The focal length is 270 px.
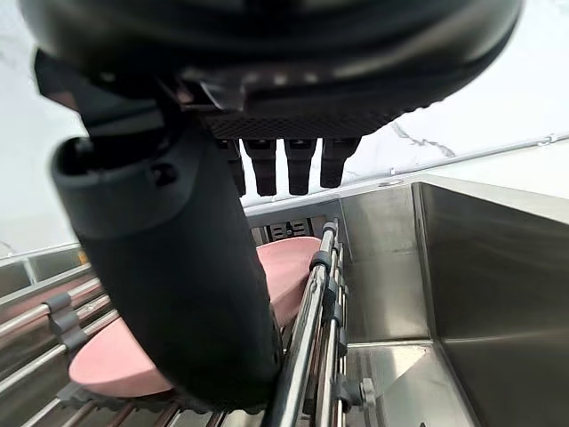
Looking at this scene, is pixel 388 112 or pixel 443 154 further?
pixel 443 154

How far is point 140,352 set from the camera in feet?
0.520

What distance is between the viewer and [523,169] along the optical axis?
34.3cm

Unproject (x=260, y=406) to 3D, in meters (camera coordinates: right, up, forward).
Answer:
(-0.008, -0.054, 0.076)

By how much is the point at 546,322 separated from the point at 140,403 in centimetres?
22.7

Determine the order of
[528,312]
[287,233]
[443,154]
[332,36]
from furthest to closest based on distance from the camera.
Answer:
[443,154], [287,233], [528,312], [332,36]

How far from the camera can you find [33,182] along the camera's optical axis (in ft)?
2.011

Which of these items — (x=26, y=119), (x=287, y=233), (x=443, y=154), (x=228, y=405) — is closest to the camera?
(x=228, y=405)

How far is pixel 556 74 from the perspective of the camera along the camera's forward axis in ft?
1.176

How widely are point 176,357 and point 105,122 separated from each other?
0.174 feet

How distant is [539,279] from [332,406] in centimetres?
11.7

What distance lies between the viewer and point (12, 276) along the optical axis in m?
0.511

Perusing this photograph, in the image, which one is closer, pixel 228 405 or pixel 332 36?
pixel 332 36

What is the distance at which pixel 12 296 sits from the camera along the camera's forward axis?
21.9 cm

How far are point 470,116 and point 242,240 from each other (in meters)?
0.457

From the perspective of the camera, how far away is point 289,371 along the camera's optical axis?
0.078m

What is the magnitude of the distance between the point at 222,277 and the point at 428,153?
0.439m

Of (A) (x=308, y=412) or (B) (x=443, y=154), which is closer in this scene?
(A) (x=308, y=412)

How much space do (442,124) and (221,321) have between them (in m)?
0.452

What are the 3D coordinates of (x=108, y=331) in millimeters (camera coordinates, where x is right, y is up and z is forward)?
(-149, -95, 220)

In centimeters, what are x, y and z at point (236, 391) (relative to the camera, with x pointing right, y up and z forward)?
(-1.4, -4.8, 7.3)

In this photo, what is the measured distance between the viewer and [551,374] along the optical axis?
0.128 m

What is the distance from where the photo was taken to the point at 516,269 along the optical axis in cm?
14.6
